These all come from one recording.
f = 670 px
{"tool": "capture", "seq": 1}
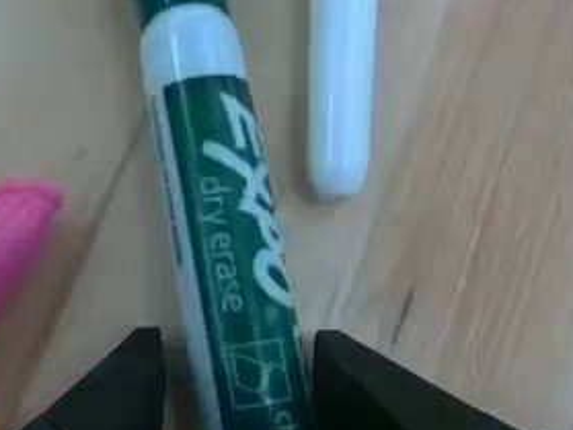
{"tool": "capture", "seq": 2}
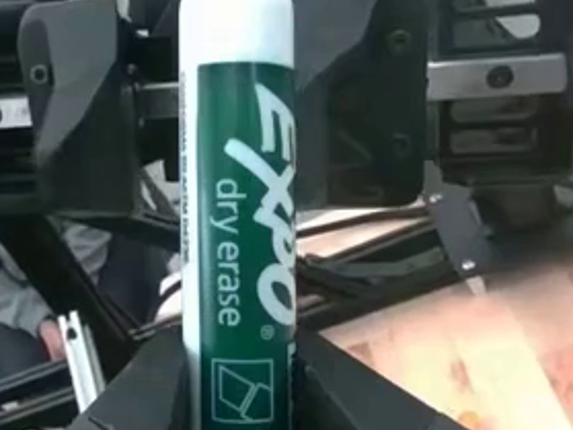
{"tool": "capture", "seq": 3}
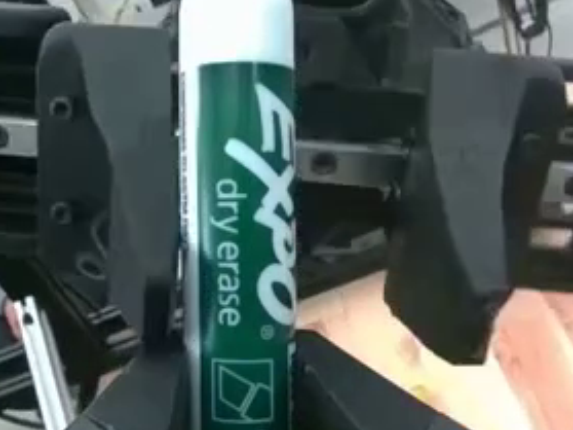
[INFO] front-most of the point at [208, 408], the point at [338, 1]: the point at [208, 408]
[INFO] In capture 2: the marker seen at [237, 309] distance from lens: 3.5 inches
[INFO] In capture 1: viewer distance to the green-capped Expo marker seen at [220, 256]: 3.6 inches
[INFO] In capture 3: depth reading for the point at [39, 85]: 5.6 inches
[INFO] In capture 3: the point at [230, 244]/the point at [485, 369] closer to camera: the point at [230, 244]
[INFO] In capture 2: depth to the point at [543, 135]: 7.6 inches
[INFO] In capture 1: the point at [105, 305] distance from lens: 4.1 inches
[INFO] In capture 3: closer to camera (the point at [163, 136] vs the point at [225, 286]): the point at [225, 286]
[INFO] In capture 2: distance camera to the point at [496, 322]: 20.0 inches
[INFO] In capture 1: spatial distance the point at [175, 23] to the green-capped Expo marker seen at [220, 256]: 1.4 inches
